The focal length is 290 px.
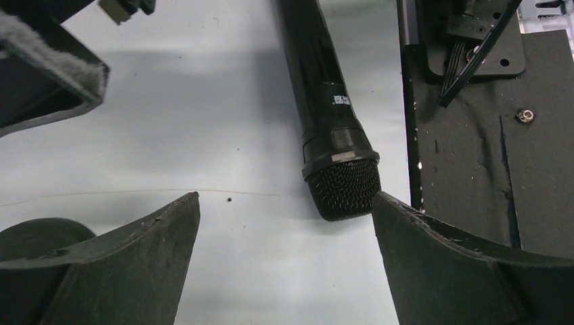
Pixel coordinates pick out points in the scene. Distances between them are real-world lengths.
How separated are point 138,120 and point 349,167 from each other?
0.18 metres

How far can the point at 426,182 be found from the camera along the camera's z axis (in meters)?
0.21

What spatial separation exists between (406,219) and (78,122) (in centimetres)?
26.7

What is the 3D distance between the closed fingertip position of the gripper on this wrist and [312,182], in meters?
0.04

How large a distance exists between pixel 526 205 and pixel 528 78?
0.10m

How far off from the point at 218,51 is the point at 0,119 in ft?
0.56

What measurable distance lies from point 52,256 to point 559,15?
1.124ft

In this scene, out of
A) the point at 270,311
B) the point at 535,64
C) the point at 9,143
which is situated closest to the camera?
the point at 270,311

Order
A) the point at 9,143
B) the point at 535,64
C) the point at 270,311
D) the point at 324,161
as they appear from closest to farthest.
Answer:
the point at 324,161, the point at 270,311, the point at 535,64, the point at 9,143

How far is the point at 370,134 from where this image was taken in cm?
22.1

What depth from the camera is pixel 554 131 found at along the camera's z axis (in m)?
0.20

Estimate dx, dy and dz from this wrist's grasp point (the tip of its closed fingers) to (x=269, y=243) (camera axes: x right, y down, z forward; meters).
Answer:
(-0.012, 0.039, 0.059)

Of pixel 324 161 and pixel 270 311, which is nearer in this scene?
pixel 324 161

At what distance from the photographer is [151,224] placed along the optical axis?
3.95 inches

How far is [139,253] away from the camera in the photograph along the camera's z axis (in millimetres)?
89

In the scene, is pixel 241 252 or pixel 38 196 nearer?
pixel 241 252

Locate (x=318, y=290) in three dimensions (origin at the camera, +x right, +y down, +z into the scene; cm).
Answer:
(2.0, 8.7, 19.9)

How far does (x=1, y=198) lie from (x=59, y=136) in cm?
6.5

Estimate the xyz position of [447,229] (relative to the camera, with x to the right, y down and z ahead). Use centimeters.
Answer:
(5.1, 2.2, 9.4)

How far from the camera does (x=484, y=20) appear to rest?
22.0 centimetres

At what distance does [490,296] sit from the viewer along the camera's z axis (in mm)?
62

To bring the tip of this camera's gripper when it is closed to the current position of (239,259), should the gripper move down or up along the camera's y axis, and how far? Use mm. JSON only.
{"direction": "down", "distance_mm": 50}

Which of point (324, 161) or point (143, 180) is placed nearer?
point (324, 161)

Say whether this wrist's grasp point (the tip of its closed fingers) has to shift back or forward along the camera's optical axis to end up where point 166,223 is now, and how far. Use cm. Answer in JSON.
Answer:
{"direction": "back", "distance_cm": 4.0}

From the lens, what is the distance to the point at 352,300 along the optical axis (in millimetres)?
195

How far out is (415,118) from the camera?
21.9cm

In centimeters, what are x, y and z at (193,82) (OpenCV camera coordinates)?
(-8.0, -6.8, 24.4)
